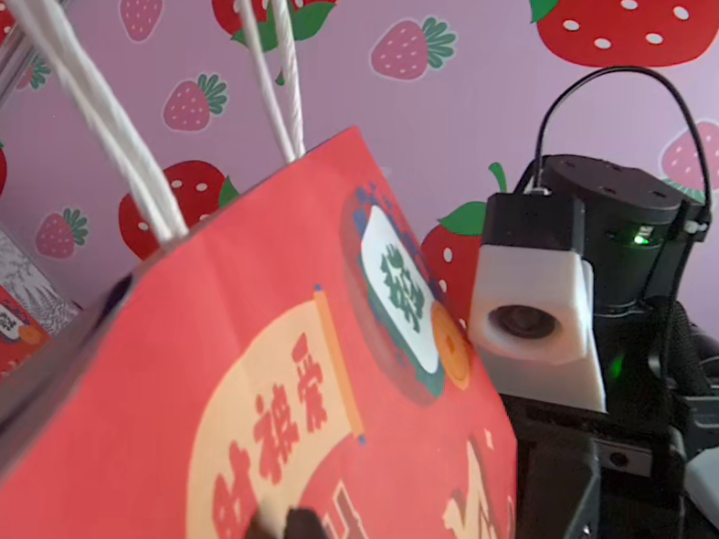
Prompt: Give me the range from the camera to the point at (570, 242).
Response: 20.9 centimeters.

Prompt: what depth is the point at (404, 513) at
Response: 13.3 centimeters.

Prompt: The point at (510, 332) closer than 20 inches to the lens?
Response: Yes.

